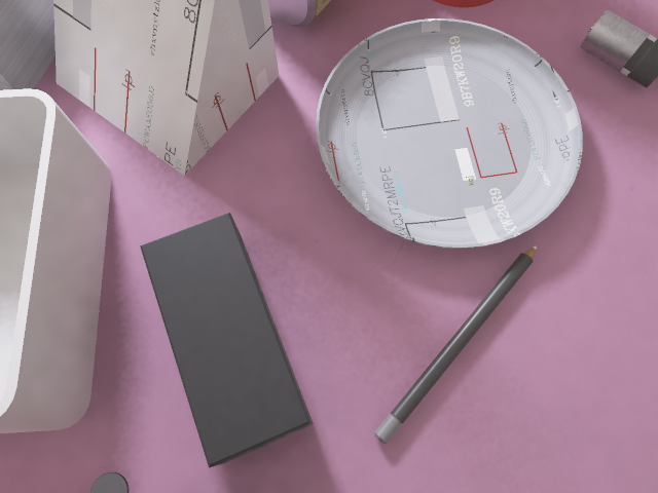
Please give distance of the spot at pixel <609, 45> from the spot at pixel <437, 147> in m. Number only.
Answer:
0.13
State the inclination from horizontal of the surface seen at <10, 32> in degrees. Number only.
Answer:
90
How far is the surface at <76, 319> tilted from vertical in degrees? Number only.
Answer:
0
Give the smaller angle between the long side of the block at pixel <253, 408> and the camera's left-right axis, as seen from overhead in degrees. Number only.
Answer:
67
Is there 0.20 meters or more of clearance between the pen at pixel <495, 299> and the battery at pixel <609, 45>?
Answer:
No.
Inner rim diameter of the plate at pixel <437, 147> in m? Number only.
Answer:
0.15
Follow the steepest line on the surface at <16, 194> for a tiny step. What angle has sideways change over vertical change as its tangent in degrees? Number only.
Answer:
90
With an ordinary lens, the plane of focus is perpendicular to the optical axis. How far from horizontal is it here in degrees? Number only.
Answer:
20
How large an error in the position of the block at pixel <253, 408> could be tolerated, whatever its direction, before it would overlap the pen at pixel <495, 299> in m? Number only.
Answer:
0.03
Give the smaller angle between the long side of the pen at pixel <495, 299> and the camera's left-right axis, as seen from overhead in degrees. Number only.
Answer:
48
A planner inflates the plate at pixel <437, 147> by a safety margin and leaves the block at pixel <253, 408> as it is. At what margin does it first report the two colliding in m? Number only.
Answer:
0.06
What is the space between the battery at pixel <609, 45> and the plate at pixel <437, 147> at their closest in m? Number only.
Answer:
0.03
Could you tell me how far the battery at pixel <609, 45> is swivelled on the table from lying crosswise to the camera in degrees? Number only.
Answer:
41
